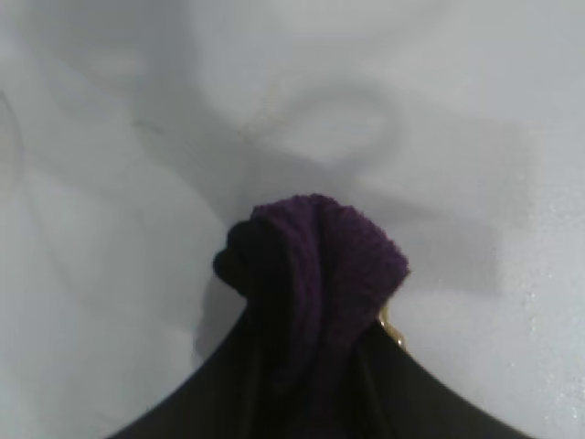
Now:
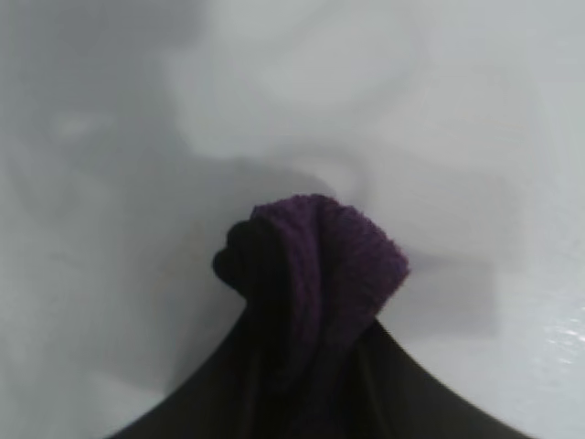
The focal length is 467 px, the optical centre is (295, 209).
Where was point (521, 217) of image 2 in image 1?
out of view
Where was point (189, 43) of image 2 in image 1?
out of view
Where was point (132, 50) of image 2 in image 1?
out of view
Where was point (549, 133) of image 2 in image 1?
out of view
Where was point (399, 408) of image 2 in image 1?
on the gripper
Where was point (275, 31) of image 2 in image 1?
out of view
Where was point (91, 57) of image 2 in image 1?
out of view
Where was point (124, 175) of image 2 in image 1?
[230, 55]
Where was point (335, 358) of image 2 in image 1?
on the gripper
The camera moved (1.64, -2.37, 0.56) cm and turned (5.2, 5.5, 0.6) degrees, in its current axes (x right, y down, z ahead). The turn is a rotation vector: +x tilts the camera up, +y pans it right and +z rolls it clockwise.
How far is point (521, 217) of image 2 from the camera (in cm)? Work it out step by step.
Match in image 1: out of view, so can't triangulate
Depth by eye ≈ 12.9 cm
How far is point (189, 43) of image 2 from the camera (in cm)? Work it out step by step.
Match in image 1: out of view, so can't triangulate
Depth by eye ≈ 13.8 cm
